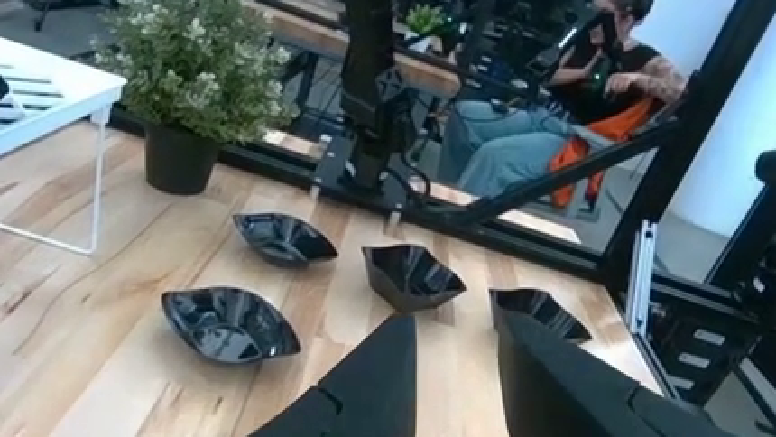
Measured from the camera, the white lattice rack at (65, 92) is 401 millimeters away.
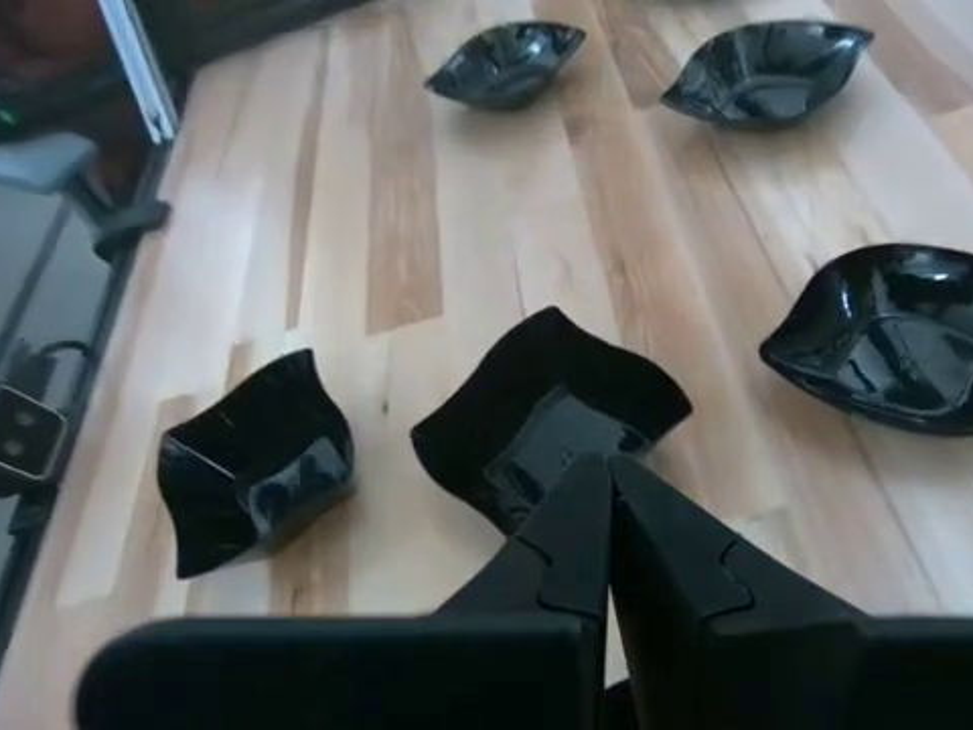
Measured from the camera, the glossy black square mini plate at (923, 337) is 233 millimeters away.
